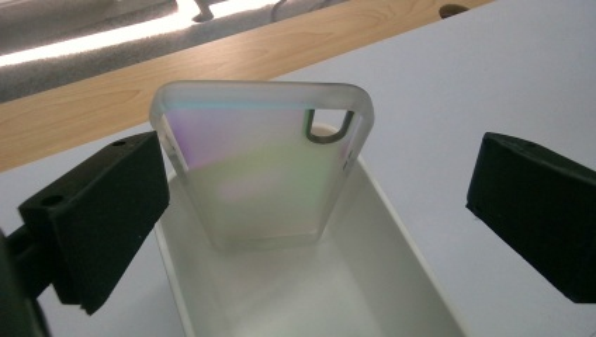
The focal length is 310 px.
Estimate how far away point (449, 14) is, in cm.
40.1
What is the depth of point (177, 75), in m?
0.316
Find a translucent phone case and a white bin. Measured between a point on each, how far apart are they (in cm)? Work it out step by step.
Translucent phone case: pixel (260, 174), depth ≈ 14.2 cm
White bin: pixel (392, 232), depth ≈ 14.0 cm
Offset across the image ≈ 6.6 cm
Depth offset = 14.2 - 14.0 = 0.2 cm
Total distance = √(offset across the image² + depth offset²) = √(6.6² + 0.2²) = 6.6 cm
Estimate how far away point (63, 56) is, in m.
1.144
